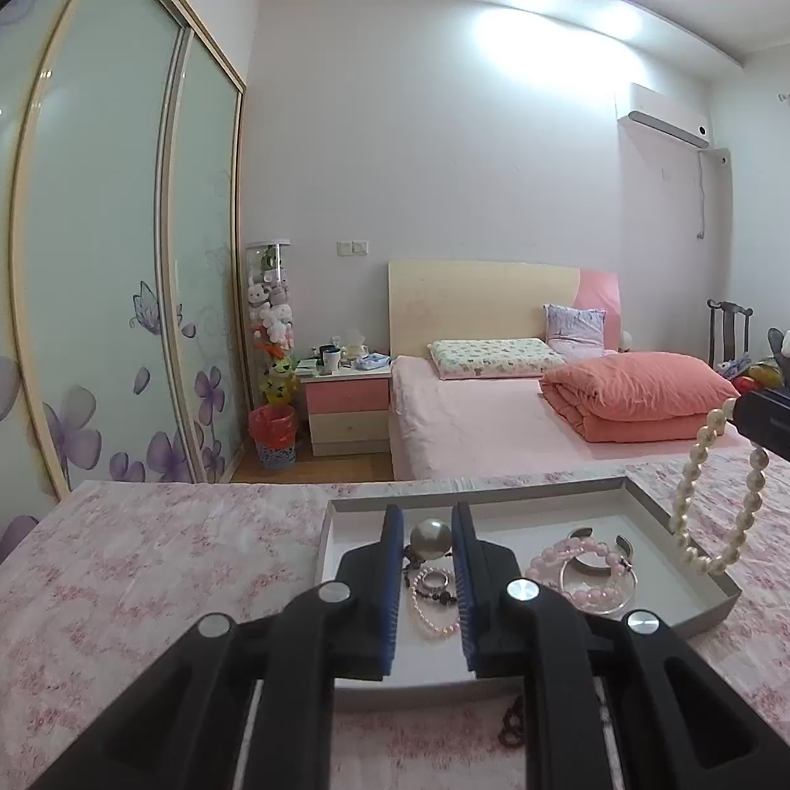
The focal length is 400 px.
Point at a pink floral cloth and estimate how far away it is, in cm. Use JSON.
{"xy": [123, 567], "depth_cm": 28.5}
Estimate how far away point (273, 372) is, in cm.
201.9
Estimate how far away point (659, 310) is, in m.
2.442
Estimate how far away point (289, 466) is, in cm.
198.5
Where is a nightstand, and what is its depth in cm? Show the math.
Location: (349, 404)
Edges: (345, 367), (350, 454)
Apparent span = √((350 − 345)² + (454 − 367)²) = 87 px
Actual span ≈ 46.7 cm
Distance from the camera = focal length × actual span / apparent span = 400 × 46.7 / 87 = 214.7 cm
